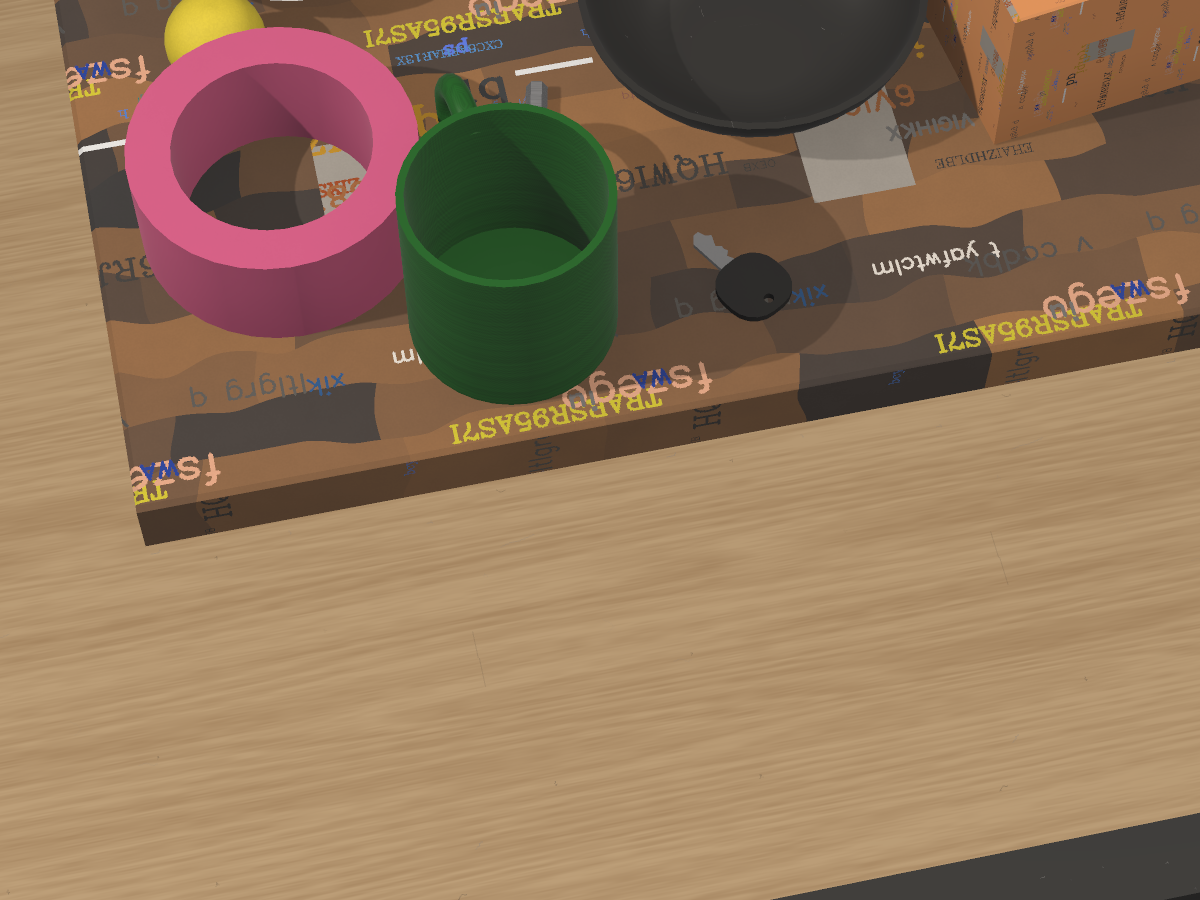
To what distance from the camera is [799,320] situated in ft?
4.034

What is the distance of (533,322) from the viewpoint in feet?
3.818

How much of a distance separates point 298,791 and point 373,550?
0.183m

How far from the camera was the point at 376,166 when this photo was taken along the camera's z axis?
120.8cm

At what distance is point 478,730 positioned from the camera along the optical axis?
2.141 meters

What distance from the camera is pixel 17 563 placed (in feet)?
7.234

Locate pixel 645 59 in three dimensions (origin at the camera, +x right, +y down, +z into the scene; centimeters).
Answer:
(1.8, -15.4, 128.0)

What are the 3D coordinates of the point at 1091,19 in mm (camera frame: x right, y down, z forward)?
(185, -162, 1217)

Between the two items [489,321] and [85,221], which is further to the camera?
[85,221]

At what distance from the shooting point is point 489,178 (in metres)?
1.216

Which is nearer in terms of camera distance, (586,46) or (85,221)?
(586,46)

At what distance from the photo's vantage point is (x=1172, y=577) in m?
2.193

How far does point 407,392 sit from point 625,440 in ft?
0.276

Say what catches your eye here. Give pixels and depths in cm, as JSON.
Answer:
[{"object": "key", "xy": [746, 281], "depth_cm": 123.5}]

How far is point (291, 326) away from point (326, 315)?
0.55 inches

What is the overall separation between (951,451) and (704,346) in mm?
1040

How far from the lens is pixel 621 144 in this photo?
1.270m

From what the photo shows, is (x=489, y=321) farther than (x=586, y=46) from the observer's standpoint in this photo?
No
